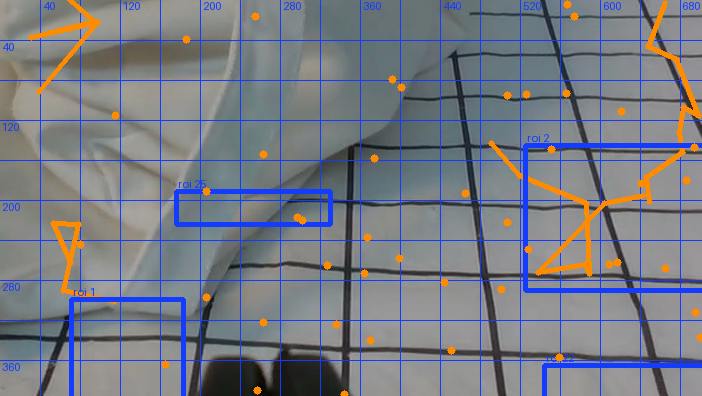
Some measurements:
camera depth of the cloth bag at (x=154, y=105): 36.7 cm.
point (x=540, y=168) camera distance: 46.0 cm.
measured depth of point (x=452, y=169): 45.7 cm.
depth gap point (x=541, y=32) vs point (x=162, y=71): 19.1 cm.
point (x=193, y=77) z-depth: 36.2 cm.
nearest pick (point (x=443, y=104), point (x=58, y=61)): Point (x=58, y=61).
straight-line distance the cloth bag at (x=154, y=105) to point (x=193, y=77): 1.9 cm.
